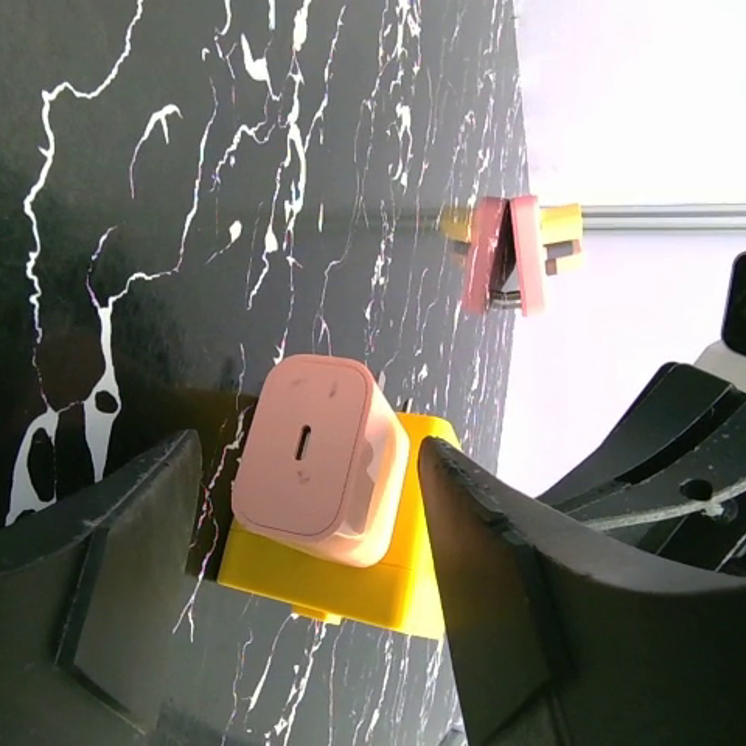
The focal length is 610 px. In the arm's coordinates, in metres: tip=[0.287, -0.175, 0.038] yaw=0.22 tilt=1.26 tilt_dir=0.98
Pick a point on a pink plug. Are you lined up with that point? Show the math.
Pink plug: pixel (316, 460)
Spot straight below the gripper: (309, 457)
Offset right in the image: about -0.015 m
Offset up in the image: about 0.003 m
Image right, in the arm's axes = (cos(yaw), sin(yaw)) = (cos(0.22), sin(0.22)) = (0.976, 0.218)
Image up, in the arm's axes = (-sin(yaw), cos(yaw)) = (-0.218, 0.976)
Move = offset right * image right + offset up * image up = -0.015 * (0.976, 0.218) + 0.003 * (-0.218, 0.976) = (-0.015, 0.000) m
New position = tip + move = (0.287, -0.175) + (-0.015, 0.000) = (0.272, -0.175) m
Distance to move = sqrt((-0.015)^2 + 0.000^2) = 0.015 m
Lined up (within 0.02 m)? 0.015 < 0.02, so yes
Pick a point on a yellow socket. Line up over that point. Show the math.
Yellow socket: pixel (355, 583)
Spot straight below the gripper: (309, 457)
Offset right in the image: about 0.009 m
Offset up in the image: about -0.036 m
Image right, in the arm's axes = (cos(yaw), sin(yaw)) = (cos(0.22), sin(0.22)) = (0.976, 0.218)
Image up, in the arm's axes = (-sin(yaw), cos(yaw)) = (-0.218, 0.976)
Move = offset right * image right + offset up * image up = 0.009 * (0.976, 0.218) + (-0.036) * (-0.218, 0.976) = (0.017, -0.033) m
New position = tip + move = (0.287, -0.175) + (0.017, -0.033) = (0.304, -0.208) m
Distance to move = sqrt(0.017^2 + (-0.033)^2) = 0.037 m
Lined up before moving (within 0.02 m)? 0.037 >= 0.02, so no
